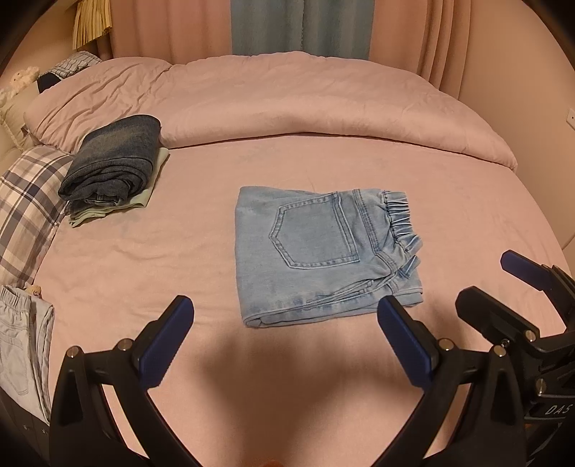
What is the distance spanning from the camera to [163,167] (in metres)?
0.40

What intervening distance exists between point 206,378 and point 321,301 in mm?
152

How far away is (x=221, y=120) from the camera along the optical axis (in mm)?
421

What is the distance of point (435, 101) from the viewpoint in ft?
1.90

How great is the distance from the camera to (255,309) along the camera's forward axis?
21.0 cm

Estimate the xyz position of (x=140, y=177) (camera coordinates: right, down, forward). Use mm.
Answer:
(-250, -99, 307)

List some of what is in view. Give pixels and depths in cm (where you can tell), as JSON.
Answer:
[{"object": "plaid pillow", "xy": [25, 205]}, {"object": "bed", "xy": [467, 201], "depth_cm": 34.3}, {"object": "light jeans", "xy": [325, 252], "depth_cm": 25.0}]

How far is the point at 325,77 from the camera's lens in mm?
618

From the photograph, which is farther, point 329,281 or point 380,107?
point 380,107

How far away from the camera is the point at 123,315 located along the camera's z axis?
222 mm

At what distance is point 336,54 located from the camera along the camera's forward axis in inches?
36.51

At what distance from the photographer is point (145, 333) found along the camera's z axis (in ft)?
0.23

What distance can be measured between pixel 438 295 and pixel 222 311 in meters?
0.28

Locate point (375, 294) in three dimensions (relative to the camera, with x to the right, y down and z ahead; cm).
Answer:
(9.4, 6.3, 21.7)

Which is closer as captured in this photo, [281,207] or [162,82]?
[281,207]

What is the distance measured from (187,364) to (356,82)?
33.50 inches

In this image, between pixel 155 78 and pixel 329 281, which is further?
pixel 155 78

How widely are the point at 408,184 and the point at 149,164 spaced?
1.562 ft
